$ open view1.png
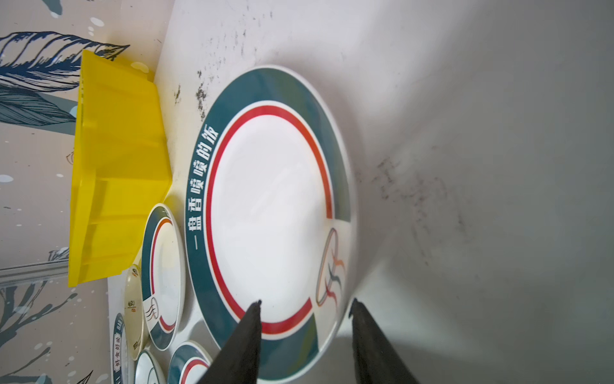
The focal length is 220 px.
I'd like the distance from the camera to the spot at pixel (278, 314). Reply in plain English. The spot at pixel (278, 314) is at a depth of 14.9 cm.
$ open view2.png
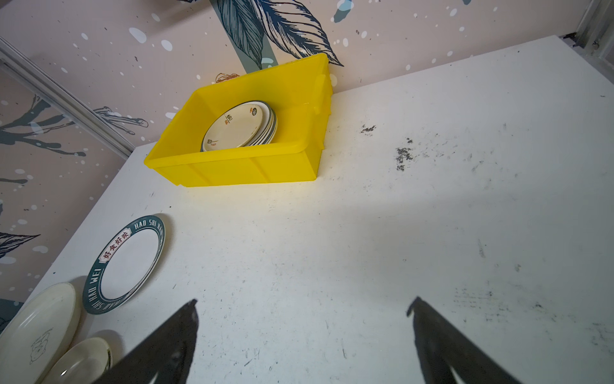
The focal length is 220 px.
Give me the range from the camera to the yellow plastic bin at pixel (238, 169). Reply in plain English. The range from the camera to the yellow plastic bin at pixel (238, 169) is 40.0 cm.
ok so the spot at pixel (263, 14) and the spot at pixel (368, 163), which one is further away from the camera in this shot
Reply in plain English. Between the spot at pixel (263, 14) and the spot at pixel (368, 163), the more distant from the lens is the spot at pixel (263, 14).
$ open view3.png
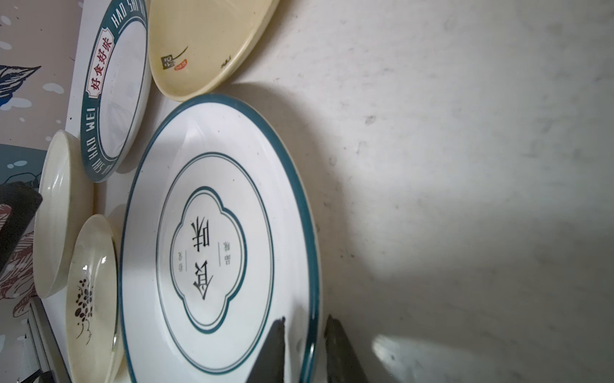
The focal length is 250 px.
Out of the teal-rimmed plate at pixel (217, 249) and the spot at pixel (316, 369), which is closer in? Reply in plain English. Of the teal-rimmed plate at pixel (217, 249) and the spot at pixel (316, 369), the shallower in depth is the spot at pixel (316, 369).
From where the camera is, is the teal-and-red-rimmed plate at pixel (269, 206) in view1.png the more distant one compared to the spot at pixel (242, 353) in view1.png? Yes
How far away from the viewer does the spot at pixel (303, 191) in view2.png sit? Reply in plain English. The z-distance from the camera to the spot at pixel (303, 191) in view2.png is 38.5 cm.
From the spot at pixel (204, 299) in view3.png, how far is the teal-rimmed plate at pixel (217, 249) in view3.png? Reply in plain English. The distance of the spot at pixel (204, 299) in view3.png from the teal-rimmed plate at pixel (217, 249) in view3.png is about 3.0 cm.
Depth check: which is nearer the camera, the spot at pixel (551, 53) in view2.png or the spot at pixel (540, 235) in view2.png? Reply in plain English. The spot at pixel (551, 53) in view2.png and the spot at pixel (540, 235) in view2.png differ in depth, and the closer of them is the spot at pixel (540, 235) in view2.png.
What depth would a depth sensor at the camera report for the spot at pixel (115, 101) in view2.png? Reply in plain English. The range from the camera to the spot at pixel (115, 101) in view2.png is 63.3 cm.
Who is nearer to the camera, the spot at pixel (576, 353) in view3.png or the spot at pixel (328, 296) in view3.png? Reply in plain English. Measured from the camera, the closer of the spot at pixel (576, 353) in view3.png and the spot at pixel (328, 296) in view3.png is the spot at pixel (576, 353) in view3.png.
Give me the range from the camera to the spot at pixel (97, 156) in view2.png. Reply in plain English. Looking through the camera, the spot at pixel (97, 156) in view2.png is about 69.6 cm away.
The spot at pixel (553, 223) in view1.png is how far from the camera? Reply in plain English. Looking through the camera, the spot at pixel (553, 223) in view1.png is about 7.2 cm away.
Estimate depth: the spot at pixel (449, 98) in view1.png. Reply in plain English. The spot at pixel (449, 98) in view1.png is at a depth of 9.2 cm.
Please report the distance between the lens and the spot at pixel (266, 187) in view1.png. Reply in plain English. The distance from the camera to the spot at pixel (266, 187) in view1.png is 16.4 cm.
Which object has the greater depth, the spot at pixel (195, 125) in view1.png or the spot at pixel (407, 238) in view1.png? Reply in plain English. Measured from the camera, the farther of the spot at pixel (195, 125) in view1.png and the spot at pixel (407, 238) in view1.png is the spot at pixel (195, 125) in view1.png.
